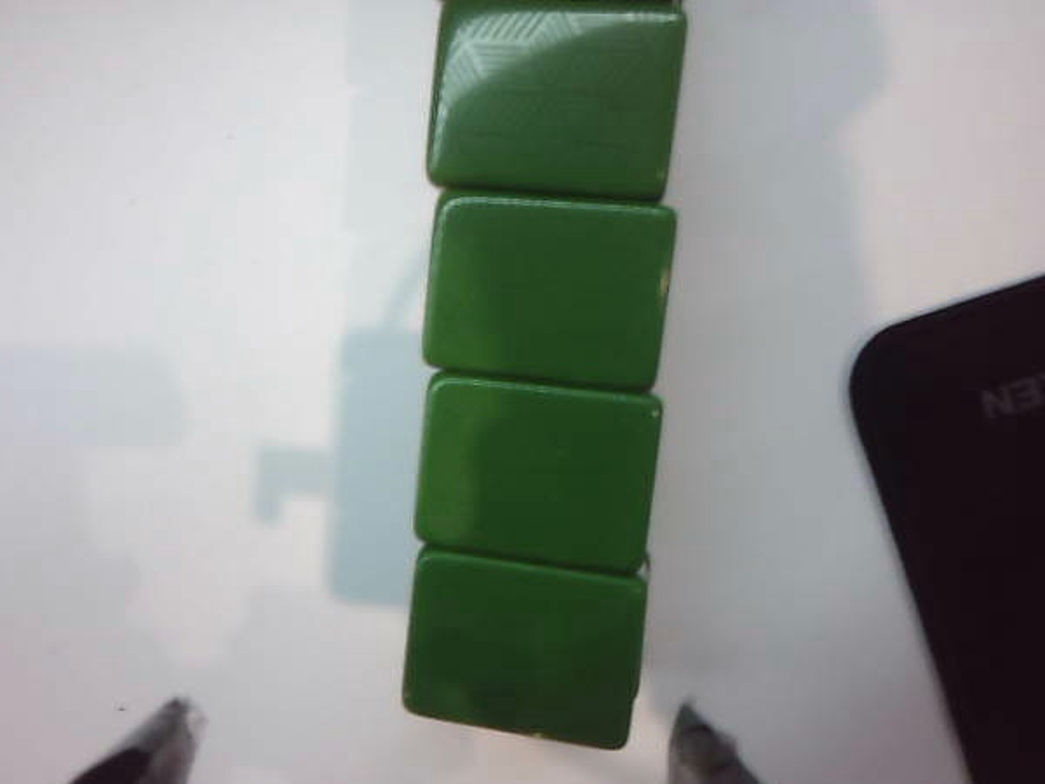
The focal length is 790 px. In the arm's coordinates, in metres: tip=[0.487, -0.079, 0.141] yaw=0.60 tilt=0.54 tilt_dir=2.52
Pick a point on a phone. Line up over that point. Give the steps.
Phone: pixel (950, 382)
Spot straight below the gripper: (508, 625)
Offset right in the picture: about 0.086 m
Offset up in the picture: about 0.049 m
Picture right, in the arm's axes = (cos(yaw), sin(yaw)) = (cos(0.60), sin(0.60)) = (0.825, 0.565)
Picture up, in the arm's axes = (-sin(yaw), cos(yaw)) = (-0.565, 0.825)
Move = offset right * picture right + offset up * picture up = 0.086 * (0.825, 0.565) + 0.049 * (-0.565, 0.825) = (0.043, 0.089) m
New position = tip + move = (0.487, -0.079) + (0.043, 0.089) = (0.530, 0.010) m
Distance to move = sqrt(0.043^2 + 0.089^2) = 0.099 m
Lined up already (within 0.02 m)? 0.099 >= 0.02, so no
